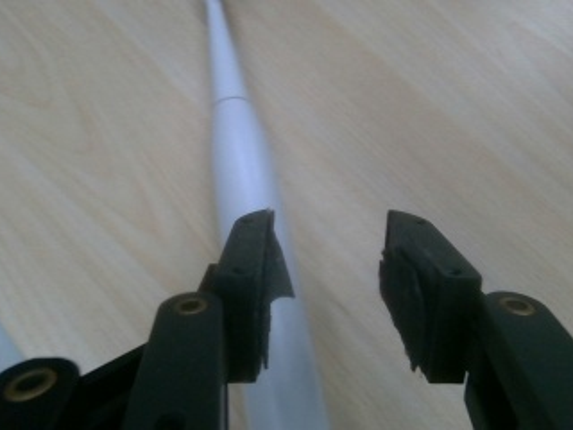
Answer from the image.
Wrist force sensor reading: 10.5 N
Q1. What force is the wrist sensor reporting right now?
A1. 10.5 N

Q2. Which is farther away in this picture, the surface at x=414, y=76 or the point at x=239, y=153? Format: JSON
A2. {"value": "surface at x=414, y=76"}

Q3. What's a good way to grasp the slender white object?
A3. Pinch gently across its width

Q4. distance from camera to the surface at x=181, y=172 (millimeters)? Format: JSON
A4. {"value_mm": 164}

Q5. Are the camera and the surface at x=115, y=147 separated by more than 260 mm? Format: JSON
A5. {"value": false}

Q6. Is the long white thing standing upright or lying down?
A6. It is lying down on the wood-grain surface.

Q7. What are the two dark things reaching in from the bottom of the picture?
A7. Black gripper fingers

